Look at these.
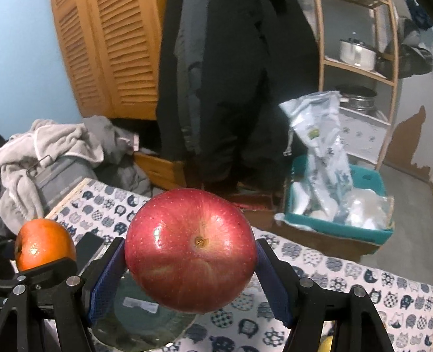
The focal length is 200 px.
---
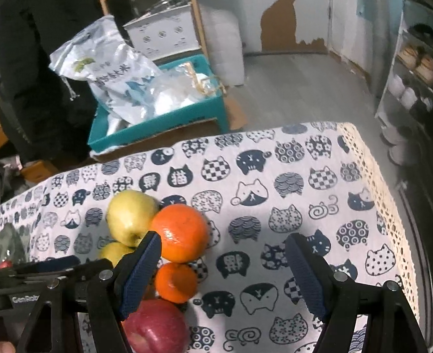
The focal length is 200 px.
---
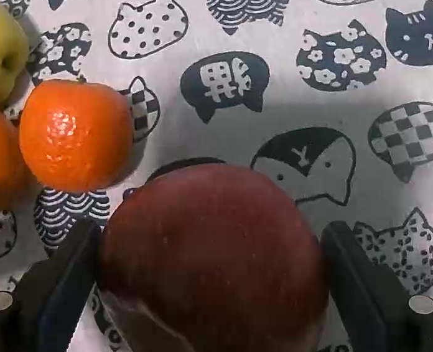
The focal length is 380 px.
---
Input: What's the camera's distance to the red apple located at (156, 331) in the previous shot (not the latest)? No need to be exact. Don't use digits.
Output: five inches
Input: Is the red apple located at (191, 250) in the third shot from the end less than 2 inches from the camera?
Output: no
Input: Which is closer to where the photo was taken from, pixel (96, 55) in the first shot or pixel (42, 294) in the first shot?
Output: pixel (42, 294) in the first shot
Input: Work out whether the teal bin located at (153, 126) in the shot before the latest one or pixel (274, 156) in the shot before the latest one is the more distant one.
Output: the teal bin located at (153, 126) in the shot before the latest one
